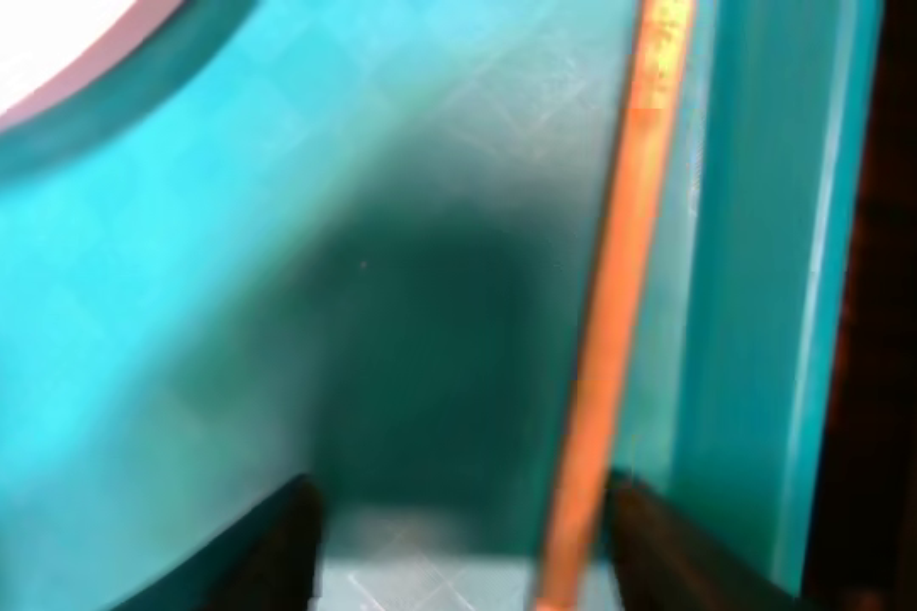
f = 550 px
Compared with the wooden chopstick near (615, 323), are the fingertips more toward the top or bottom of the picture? bottom
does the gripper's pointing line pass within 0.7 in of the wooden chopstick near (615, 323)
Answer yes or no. no
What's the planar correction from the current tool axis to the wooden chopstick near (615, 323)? 1.0 in to the right, then 1.2 in up
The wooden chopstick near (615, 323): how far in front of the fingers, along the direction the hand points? 0.5 in
